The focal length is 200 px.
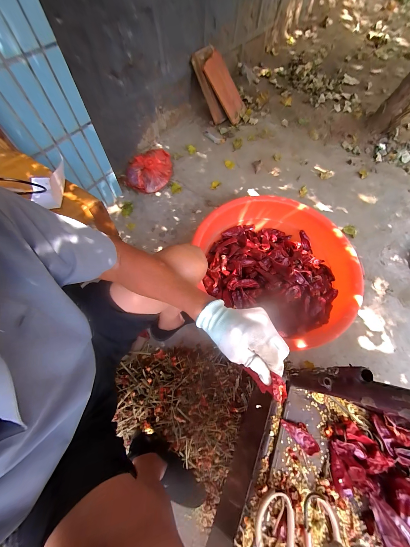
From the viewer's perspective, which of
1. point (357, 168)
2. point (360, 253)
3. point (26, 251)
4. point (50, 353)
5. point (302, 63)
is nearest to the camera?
point (26, 251)

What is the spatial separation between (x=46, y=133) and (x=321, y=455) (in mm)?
1100

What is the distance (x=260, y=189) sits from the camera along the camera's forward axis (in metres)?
1.07

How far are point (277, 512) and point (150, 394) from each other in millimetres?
450

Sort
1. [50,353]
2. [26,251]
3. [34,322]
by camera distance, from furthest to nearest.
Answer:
[50,353] > [34,322] > [26,251]

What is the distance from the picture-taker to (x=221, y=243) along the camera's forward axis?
82.2 cm

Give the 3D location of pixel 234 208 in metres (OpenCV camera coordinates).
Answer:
(0.118, -0.260, 0.793)

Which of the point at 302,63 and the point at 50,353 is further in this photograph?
the point at 302,63

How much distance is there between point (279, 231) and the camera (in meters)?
0.88

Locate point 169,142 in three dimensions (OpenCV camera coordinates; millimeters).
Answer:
(-222, -815, 1243)

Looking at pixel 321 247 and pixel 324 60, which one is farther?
pixel 324 60

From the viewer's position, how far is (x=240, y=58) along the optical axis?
1.38 metres

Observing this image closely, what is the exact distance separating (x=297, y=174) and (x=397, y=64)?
4.719 ft

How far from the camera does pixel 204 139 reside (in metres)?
1.20

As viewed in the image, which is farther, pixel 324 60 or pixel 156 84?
pixel 324 60

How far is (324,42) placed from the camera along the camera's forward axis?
162.8 centimetres

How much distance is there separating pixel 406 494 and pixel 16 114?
1183 mm

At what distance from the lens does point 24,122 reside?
0.61 metres

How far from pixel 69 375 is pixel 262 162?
121.1 cm

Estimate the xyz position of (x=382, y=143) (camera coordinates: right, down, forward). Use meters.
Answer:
(1.066, -0.784, 1.199)

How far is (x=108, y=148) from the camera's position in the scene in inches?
39.47

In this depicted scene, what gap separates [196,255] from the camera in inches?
16.05

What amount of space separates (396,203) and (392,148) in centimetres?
44.6
